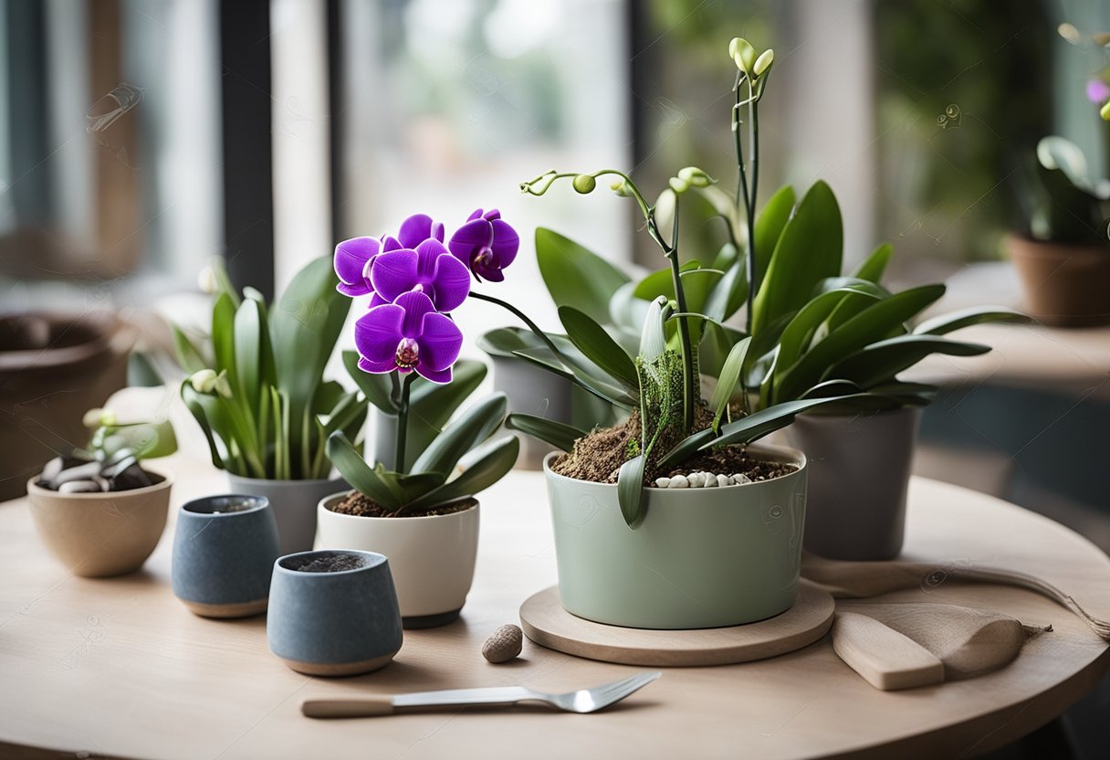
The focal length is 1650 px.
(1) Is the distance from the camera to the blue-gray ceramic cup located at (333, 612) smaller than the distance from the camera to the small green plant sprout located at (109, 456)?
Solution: yes
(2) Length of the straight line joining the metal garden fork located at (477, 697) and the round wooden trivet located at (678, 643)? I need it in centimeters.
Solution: approx. 13.7 cm
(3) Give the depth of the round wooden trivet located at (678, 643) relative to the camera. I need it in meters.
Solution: approx. 1.004 m
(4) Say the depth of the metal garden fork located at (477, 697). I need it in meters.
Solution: approx. 0.938 m
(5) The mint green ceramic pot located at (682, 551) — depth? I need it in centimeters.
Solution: approx. 101.5 cm
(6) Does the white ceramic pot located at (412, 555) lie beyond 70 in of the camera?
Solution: no
